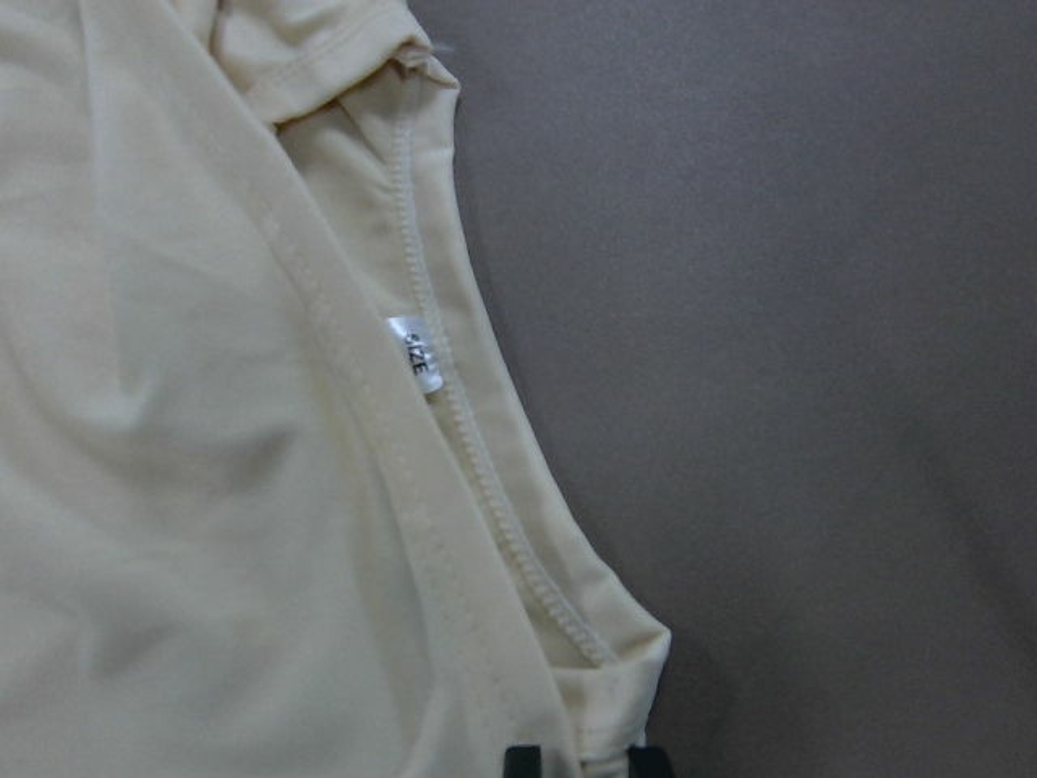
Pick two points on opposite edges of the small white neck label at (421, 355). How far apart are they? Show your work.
Actual size ≈ 2.1 cm
Edge pixels: (402, 317), (439, 389)
Size in the image = sqrt((439 - 402)^2 + (389 - 317)^2) = 81 px
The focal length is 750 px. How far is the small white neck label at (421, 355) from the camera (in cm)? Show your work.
Depth = focal length * actual size / size in the image = 750 * 2.1 / 81 = 19.4 cm
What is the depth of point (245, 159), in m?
0.185
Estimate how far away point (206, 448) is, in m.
0.174
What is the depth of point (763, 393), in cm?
17.6
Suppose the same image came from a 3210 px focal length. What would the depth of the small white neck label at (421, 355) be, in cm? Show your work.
Depth = focal length * actual size / size in the image = 3210 * 2.1 / 81 = 83.2 cm
